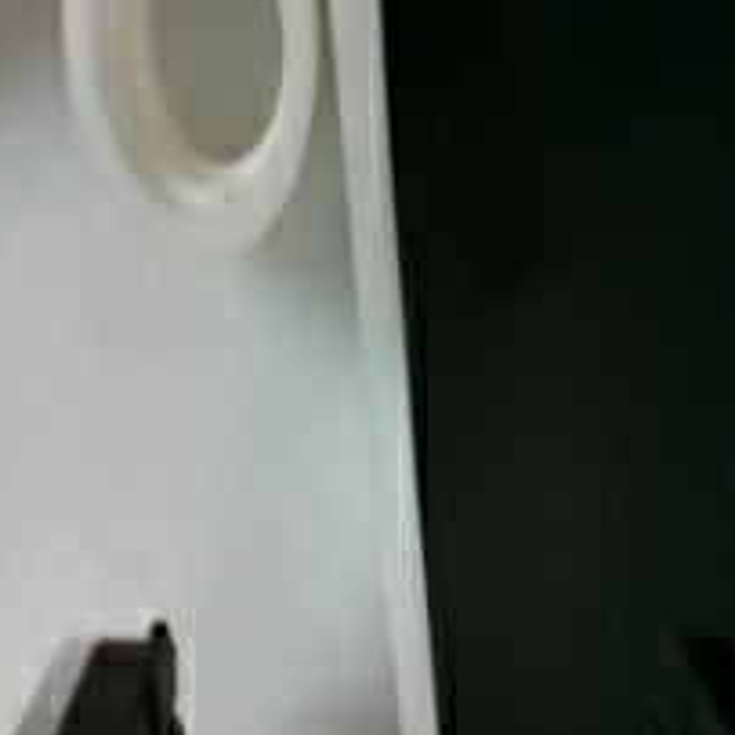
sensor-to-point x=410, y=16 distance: 10.2 cm
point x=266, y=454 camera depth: 11.7 cm
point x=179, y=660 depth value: 12.6 cm
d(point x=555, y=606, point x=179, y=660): 8.4 cm
